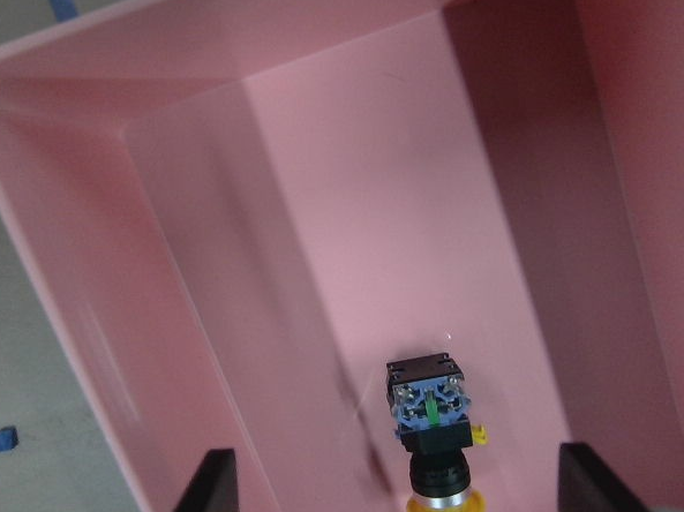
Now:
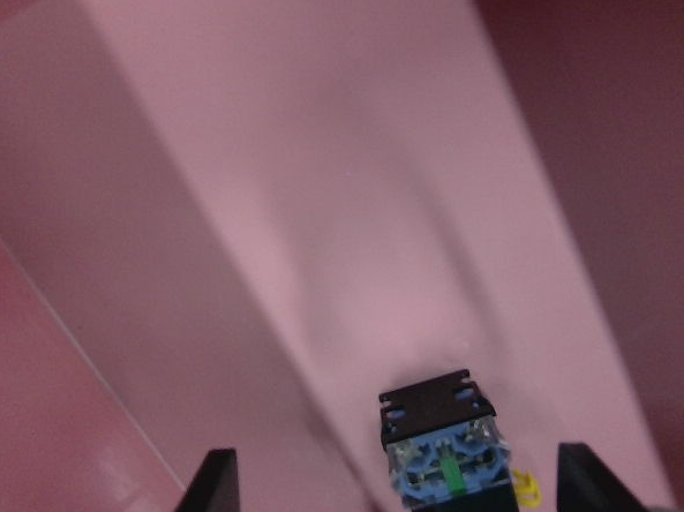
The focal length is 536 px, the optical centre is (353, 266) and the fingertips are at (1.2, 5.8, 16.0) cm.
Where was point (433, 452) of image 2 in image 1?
[421, 395]
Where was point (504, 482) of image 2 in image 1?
[465, 421]
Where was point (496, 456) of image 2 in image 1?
[462, 403]
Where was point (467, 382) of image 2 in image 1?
[447, 359]
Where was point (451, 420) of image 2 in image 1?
[436, 374]
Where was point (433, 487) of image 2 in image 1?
[418, 419]
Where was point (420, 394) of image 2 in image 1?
[416, 362]
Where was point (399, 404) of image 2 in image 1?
[401, 367]
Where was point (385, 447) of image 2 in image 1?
[390, 389]
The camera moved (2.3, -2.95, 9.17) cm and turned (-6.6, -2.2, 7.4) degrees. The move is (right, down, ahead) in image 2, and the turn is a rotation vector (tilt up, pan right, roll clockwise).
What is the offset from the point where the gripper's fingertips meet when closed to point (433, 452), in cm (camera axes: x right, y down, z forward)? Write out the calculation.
Match in image 1: (421, 395)
Lens distortion: small
With the camera's turn undone = (421, 395) rotated by (6.6, 2.2, -7.4) degrees = (452, 321)
Disparity in y = 321 − 452 = -131 px
Pixels from centre = 321 − 266 = 55 px
Depth = (focal length × move down − pixels from centre × move ahead) / disparity = (536 × (-2.95) − 55 × 9.17) / (-131) = (-1581.2 − 504.35) / (-131) = -2085.55 / (-131) = 15.9 cm
Right of the camera = (x − centre x) × depth / focal length = (433 − 353) × 15.9 / 536 = 2.4 cm
Down from the camera = (y − centre y) × depth / focal length = (452 − 266) × 15.9 / 536 = 5.5 cm
From the fingertips = (right, down, depth) − fingertips = (2.4, 5.5, 15.9) − (1.2, 5.8, 16.0) = (1.2, -0.3, -0.1) cm
Would the fingertips close on that exact spot? yes
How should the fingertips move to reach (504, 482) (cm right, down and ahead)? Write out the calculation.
Match in image 1: (465, 421)
Lens distortion: small
With the camera's turn undone = (465, 421) rotated by (6.6, 2.2, -7.4) degrees = (498, 341)
Disparity in y = 341 − 482 = -141 px
Pixels from centre = 341 − 266 = 75 px
Depth = (focal length × move down − pixels from centre × move ahead) / disparity = (536 × (-2.95) − 75 × 9.17) / (-141) = (-1581.2 − 687.75) / (-141) = -2268.95 / (-141) = 16.1 cm
Right of the camera = (x − centre x) × depth / focal length = (504 − 353) × 16.1 / 536 = 4.5 cm
Down from the camera = (y − centre y) × depth / focal length = (482 − 266) × 16.1 / 536 = 6.5 cm
From the fingertips = (right, down, depth) − fingertips = (4.5, 6.5, 16.1) − (1.2, 5.8, 16.0) = (3.3, 0.7, 0.1) cm
Would the fingertips close on that exact spot? maybe
